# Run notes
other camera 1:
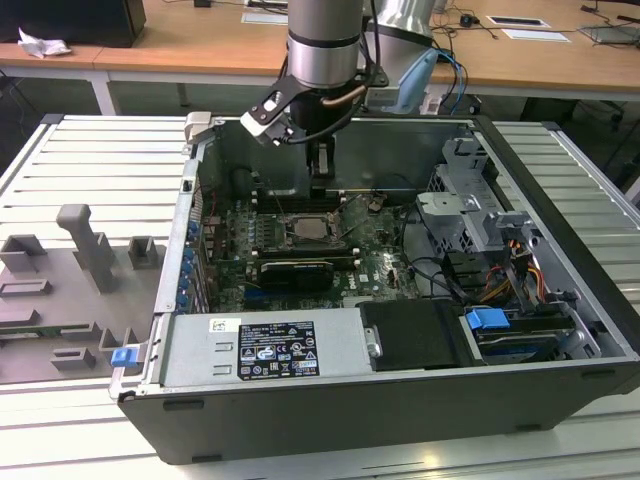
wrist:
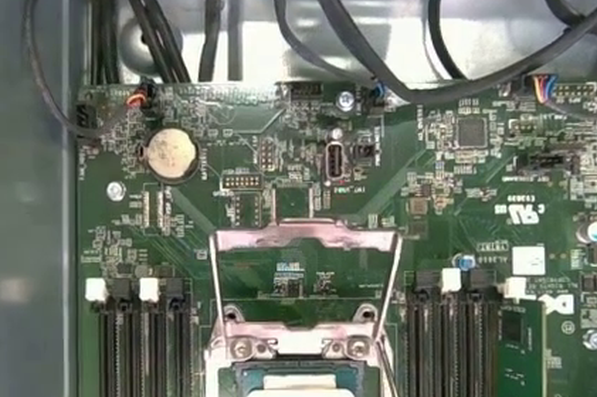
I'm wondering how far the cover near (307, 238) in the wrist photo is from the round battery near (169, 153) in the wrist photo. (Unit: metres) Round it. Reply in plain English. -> It comes to 0.06 metres.
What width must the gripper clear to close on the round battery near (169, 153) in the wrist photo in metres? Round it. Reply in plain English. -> Probably around 0.02 metres.
